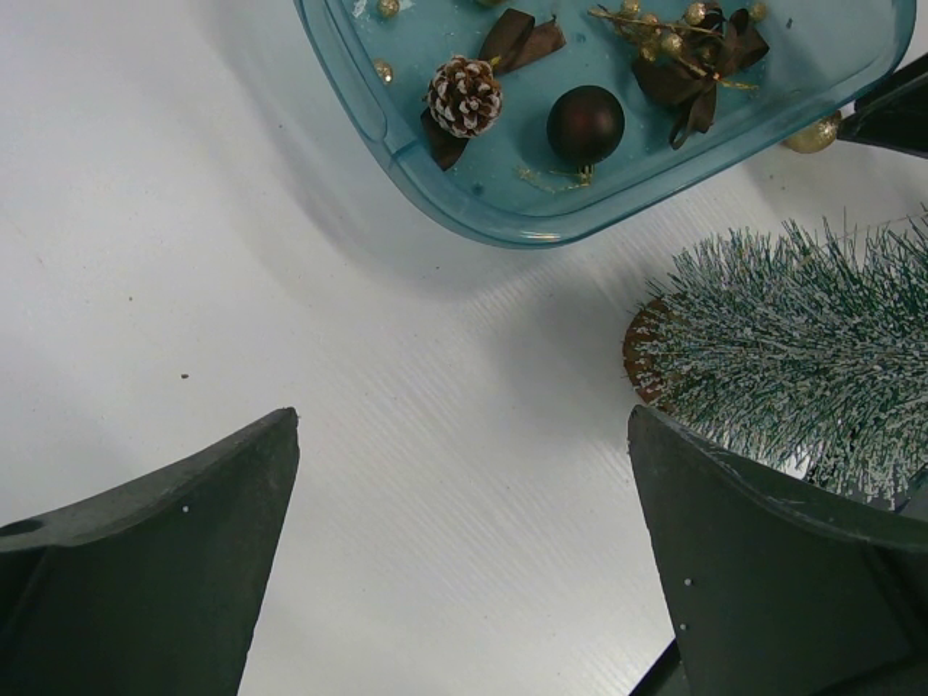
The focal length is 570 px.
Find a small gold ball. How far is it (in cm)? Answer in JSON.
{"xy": [827, 137], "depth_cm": 40.4}
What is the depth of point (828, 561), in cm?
6.7
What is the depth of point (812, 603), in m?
0.071
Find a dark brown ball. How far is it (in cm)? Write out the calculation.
Pixel: (587, 116)
Opposite edges: (550, 143), (621, 107)
Apparent span = √((621 − 550)² + (143 − 107)²) = 80 px
Actual span ≈ 4.7 cm
Distance = focal length × actual span ÷ apparent span = 570 × 4.7 ÷ 80 = 33.5 cm
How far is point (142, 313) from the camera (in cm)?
30.7
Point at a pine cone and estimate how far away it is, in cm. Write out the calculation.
Pixel: (466, 94)
Opposite edges: (447, 62), (482, 132)
Apparent span = √((482 − 447)² + (132 − 62)²) = 78 px
Actual span ≈ 4.3 cm
Distance = focal length × actual span ÷ apparent span = 570 × 4.3 ÷ 78 = 31.4 cm
